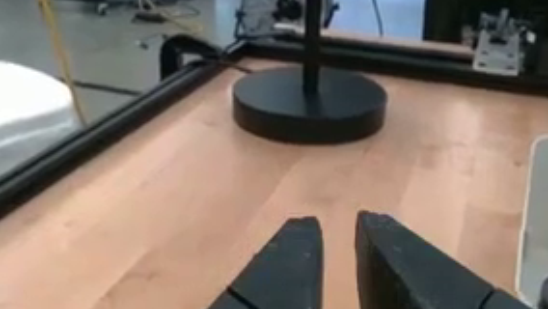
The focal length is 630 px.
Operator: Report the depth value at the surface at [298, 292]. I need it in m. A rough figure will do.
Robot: 0.08 m
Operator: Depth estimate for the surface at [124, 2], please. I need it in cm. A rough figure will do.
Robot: 436 cm
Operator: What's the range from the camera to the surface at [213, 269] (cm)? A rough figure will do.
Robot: 40 cm
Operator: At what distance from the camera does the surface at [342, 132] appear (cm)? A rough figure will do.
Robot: 58 cm
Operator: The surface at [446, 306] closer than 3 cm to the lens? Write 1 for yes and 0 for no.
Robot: 0
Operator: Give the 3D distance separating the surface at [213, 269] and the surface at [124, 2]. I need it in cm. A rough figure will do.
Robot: 425 cm
